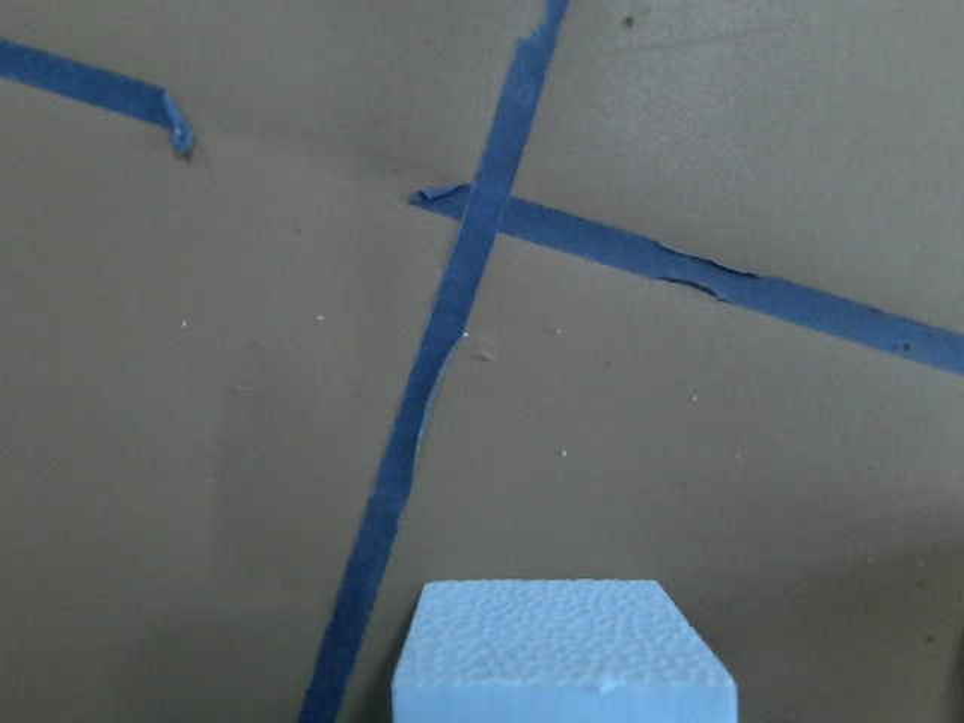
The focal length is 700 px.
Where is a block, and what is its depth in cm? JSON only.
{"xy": [500, 651], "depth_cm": 13.4}
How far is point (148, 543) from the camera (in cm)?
18.1
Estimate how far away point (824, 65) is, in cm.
17.7
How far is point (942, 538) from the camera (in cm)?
17.5
